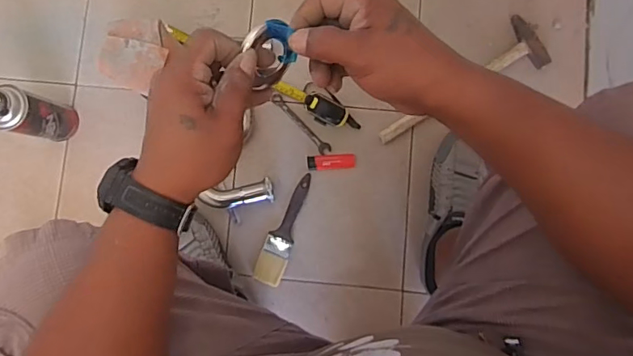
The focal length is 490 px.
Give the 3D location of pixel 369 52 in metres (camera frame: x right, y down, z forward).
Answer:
(0.036, -0.086, 0.323)

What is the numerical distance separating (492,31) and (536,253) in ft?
1.785

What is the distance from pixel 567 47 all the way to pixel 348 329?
2.034 ft

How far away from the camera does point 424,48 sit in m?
0.323

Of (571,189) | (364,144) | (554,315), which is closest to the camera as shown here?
(571,189)

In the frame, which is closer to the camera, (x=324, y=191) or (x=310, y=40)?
(x=310, y=40)

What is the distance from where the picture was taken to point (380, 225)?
84.9 centimetres

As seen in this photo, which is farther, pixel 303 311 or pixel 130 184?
pixel 303 311

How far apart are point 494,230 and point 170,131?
0.313 metres

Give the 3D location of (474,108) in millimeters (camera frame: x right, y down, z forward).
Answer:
(107, -48, 331)

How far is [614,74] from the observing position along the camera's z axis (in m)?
0.770

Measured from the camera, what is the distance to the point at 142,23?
69.6 centimetres

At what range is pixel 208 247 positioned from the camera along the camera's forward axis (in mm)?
795

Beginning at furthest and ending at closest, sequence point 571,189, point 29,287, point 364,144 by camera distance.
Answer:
point 364,144 → point 29,287 → point 571,189

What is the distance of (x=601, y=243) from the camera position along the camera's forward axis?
0.333 m

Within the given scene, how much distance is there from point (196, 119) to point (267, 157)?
0.514 m

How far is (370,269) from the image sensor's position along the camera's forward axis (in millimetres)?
846

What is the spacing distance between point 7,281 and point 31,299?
25mm

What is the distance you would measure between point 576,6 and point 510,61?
0.165 meters

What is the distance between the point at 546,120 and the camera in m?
0.323

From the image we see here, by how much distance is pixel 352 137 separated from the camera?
0.839 metres

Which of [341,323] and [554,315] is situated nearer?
[554,315]

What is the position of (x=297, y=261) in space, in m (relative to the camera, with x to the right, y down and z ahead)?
(-0.033, 0.138, 0.842)
